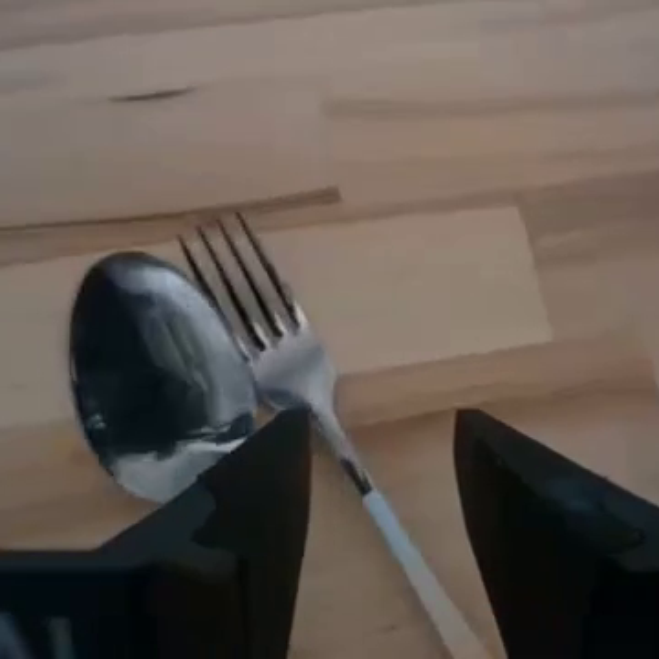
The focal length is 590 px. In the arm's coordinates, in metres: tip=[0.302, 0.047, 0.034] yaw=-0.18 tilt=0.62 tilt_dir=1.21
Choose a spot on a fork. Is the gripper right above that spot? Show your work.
Fork: pixel (295, 374)
Going straight down, the gripper lands at: (356, 454)
Offset right in the picture: about -0.016 m
Offset up in the picture: about 0.020 m
Picture right, in the arm's axes = (cos(yaw), sin(yaw)) = (cos(-0.18), sin(-0.18)) = (0.984, -0.179)
Picture up, in the arm's axes = (-sin(yaw), cos(yaw)) = (0.179, 0.984)
Move = offset right * picture right + offset up * picture up = -0.016 * (0.984, -0.179) + 0.020 * (0.179, 0.984) = (-0.012, 0.023) m
Goal = tip + move = (0.302, 0.047) + (-0.012, 0.023) = (0.290, 0.070) m
Distance to move = sqrt((-0.012)^2 + 0.023^2) = 0.026 m
Lined up (within 0.02 m)? 0.026 >= 0.02, so no
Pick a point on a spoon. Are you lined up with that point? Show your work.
Spoon: pixel (154, 381)
Going straight down, the gripper lands at: (356, 454)
Offset right in the picture: about -0.049 m
Offset up in the picture: about 0.014 m
Picture right, in the arm's axes = (cos(yaw), sin(yaw)) = (cos(-0.18), sin(-0.18)) = (0.984, -0.179)
Picture up, in the arm's axes = (-sin(yaw), cos(yaw)) = (0.179, 0.984)
Move = offset right * picture right + offset up * picture up = -0.049 * (0.984, -0.179) + 0.014 * (0.179, 0.984) = (-0.046, 0.023) m
Goal = tip + move = (0.302, 0.047) + (-0.046, 0.023) = (0.256, 0.070) m
Distance to move = sqrt((-0.046)^2 + 0.023^2) = 0.051 m
Lined up (within 0.02 m)? 0.051 >= 0.02, so no
